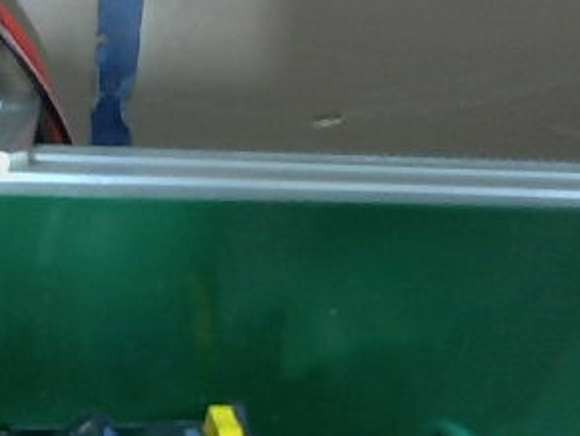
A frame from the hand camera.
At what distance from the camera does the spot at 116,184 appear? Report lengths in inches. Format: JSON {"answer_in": 5.5}
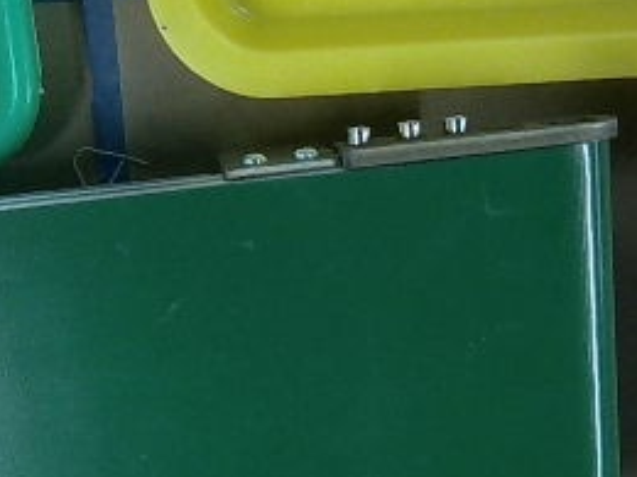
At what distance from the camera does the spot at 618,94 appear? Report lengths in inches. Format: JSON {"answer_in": 15.6}
